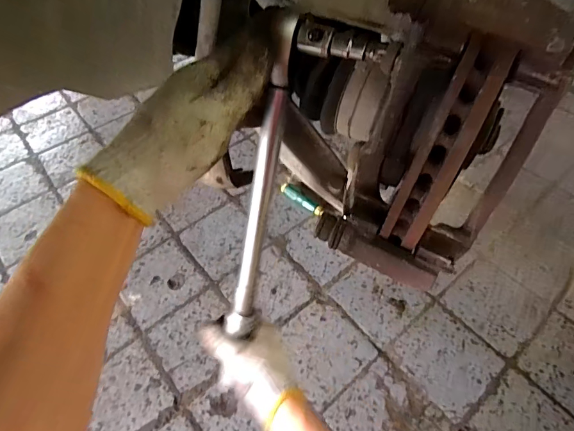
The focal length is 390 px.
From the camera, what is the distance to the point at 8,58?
1.018ft

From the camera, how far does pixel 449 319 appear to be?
739mm

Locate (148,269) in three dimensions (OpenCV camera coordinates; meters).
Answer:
(-0.281, 0.108, 0.816)

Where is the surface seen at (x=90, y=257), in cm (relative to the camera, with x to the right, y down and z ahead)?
(-12.8, 2.6, 26.0)

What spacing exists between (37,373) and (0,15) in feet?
0.839

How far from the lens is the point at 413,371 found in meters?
0.686

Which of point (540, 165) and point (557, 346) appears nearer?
point (557, 346)

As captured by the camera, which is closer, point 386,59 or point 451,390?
point 386,59

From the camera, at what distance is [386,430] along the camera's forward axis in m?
0.633

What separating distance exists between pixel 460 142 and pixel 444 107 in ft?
0.074

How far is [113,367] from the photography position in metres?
0.701

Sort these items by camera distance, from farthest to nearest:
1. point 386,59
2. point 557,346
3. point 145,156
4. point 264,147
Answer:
1. point 557,346
2. point 264,147
3. point 386,59
4. point 145,156

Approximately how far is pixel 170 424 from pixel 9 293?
495mm

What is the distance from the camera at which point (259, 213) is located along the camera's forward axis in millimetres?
411

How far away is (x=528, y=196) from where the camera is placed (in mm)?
928

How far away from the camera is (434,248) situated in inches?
11.44

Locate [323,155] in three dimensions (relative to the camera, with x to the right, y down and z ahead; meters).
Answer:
(0.043, -0.071, 0.456)

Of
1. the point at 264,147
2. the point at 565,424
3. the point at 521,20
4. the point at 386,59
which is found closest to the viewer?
the point at 521,20

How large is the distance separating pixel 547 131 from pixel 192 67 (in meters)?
1.128

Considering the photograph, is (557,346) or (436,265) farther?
(557,346)

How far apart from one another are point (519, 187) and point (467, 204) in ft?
0.561

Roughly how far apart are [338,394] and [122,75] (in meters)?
0.572

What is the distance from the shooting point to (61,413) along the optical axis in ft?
0.827
